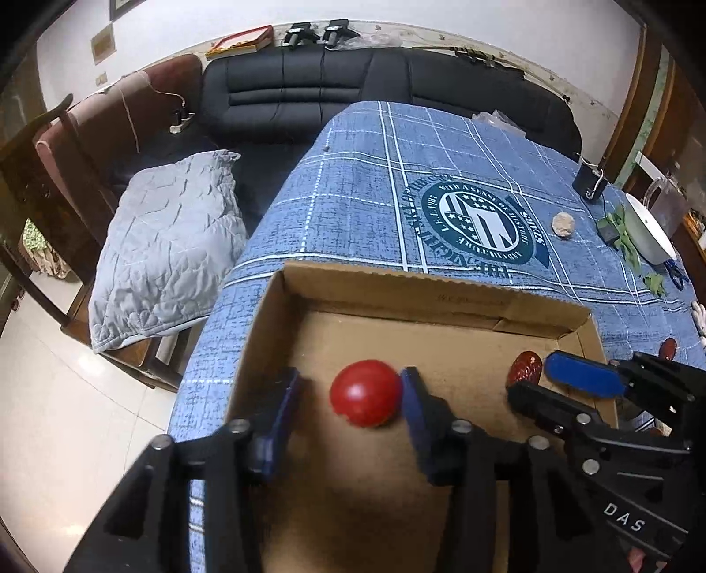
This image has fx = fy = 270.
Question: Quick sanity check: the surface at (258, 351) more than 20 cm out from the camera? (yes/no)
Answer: No.

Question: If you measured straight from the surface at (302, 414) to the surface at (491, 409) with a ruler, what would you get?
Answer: ~10.1 cm.

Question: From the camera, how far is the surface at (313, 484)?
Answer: ~10.3 cm.

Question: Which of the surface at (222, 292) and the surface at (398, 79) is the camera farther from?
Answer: The surface at (398, 79).

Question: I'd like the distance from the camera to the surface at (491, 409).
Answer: ~12.6 cm.

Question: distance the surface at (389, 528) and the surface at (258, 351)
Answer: ~10.2 cm.

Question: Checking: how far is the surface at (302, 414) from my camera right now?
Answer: ~12.1 cm.

